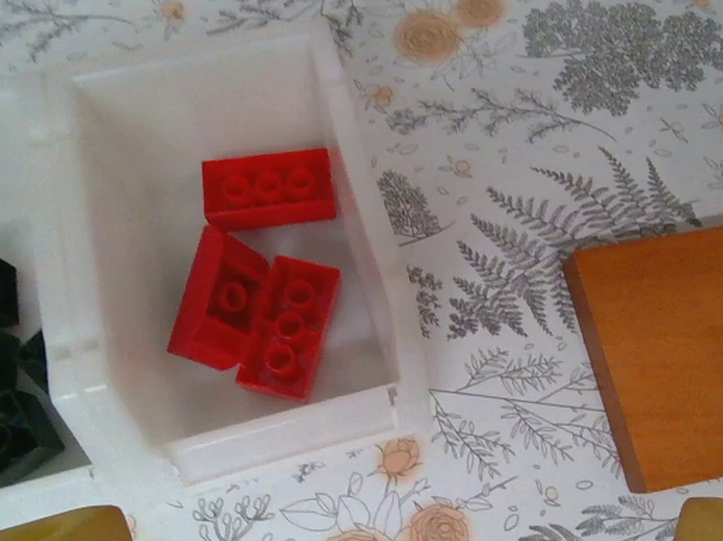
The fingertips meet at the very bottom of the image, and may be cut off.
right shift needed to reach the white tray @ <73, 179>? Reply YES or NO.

NO

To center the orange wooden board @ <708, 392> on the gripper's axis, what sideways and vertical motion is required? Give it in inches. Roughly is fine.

The gripper should go 6 in to the right and 3 in down.

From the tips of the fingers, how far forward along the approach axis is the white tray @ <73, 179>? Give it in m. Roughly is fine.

The white tray @ <73, 179>: 0.15 m.

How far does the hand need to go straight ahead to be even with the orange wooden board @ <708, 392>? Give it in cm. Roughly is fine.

That'd be 15 cm.

